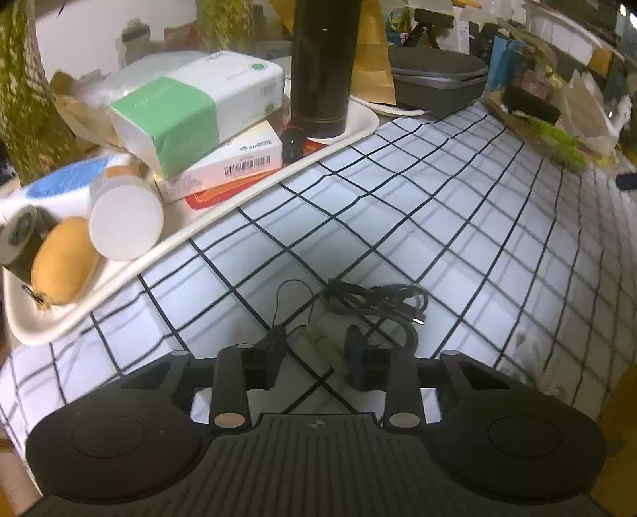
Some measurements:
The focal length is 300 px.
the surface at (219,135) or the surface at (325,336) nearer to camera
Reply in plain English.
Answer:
The surface at (325,336) is the nearer one.
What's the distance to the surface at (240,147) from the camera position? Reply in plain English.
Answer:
It's about 22.4 cm away.
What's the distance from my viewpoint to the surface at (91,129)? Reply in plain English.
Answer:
The camera is 19.1 cm from the surface at (91,129).
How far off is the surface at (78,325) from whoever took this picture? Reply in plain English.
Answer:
It's about 15.1 cm away.
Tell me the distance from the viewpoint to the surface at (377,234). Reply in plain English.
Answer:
Somewhere near 21.8 cm.
